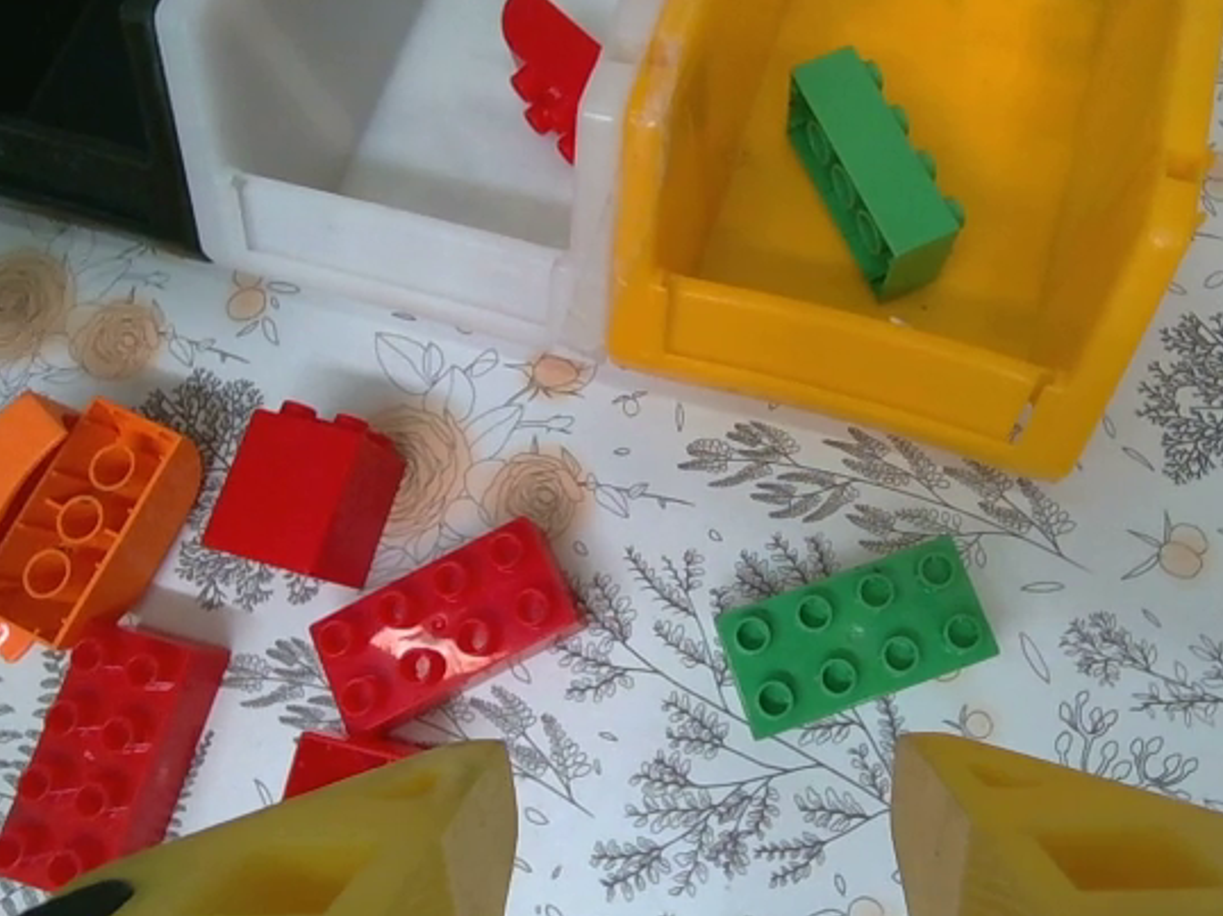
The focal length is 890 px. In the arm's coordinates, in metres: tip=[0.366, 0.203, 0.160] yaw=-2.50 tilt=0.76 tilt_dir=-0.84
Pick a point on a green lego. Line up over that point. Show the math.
Green lego: at (892, 623)
Spot straight below the gripper: (747, 750)
Offset right in the image ≈ 0.037 m
Offset up in the image ≈ 0.029 m
Image right, in the arm's axes = (cos(yaw), sin(yaw)) = (cos(-2.50), sin(-2.50)) = (-0.801, -0.598)
Image up, in the arm's axes = (-sin(yaw), cos(yaw)) = (0.598, -0.801)
Move = offset right × image right + offset up × image up = 0.037 × (-0.801, -0.598) + 0.029 × (0.598, -0.801) = (-0.012, -0.045) m
Target = tip + move = (0.366, 0.203) + (-0.012, -0.045) = (0.354, 0.158) m
Distance to move = √((-0.012)² + (-0.045)²) = 0.047 m
Lined up before moving (within 0.02 m)? 0.047 ≥ 0.02, so no
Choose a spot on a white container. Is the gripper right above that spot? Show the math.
White container: at (364, 157)
Spot straight below the gripper: (747, 750)
Offset right in the image ≈ -0.117 m
Offset up in the image ≈ 0.182 m
Image right, in the arm's axes = (cos(yaw), sin(yaw)) = (cos(-2.50), sin(-2.50)) = (-0.801, -0.598)
Image up, in the arm's axes = (-sin(yaw), cos(yaw)) = (0.598, -0.801)
Move = offset right × image right + offset up × image up = -0.117 × (-0.801, -0.598) + 0.182 × (0.598, -0.801) = (0.203, -0.076) m
Target = tip + move = (0.366, 0.203) + (0.203, -0.076) = (0.569, 0.127) m
Distance to move = √(0.203² + (-0.076)²) = 0.217 m
Lined up (within 0.02 m)? 0.217 ≥ 0.02, so no
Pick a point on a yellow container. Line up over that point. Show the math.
Yellow container: at (1042, 30)
Spot straight below the gripper: (747, 750)
Offset right in the image ≈ 0.101 m
Offset up in the image ≈ 0.214 m
Image right, in the arm's axes = (cos(yaw), sin(yaw)) = (cos(-2.50), sin(-2.50)) = (-0.801, -0.598)
Image up, in the arm's axes = (-sin(yaw), cos(yaw)) = (0.598, -0.801)
Move = offset right × image right + offset up × image up = 0.101 × (-0.801, -0.598) + 0.214 × (0.598, -0.801) = (0.047, -0.232) m
Target = tip + move = (0.366, 0.203) + (0.047, -0.232) = (0.413, -0.029) m
Distance to move = √(0.047² + (-0.232)²) = 0.237 m
Lined up before moving (within 0.02 m)? 0.237 ≥ 0.02, so no
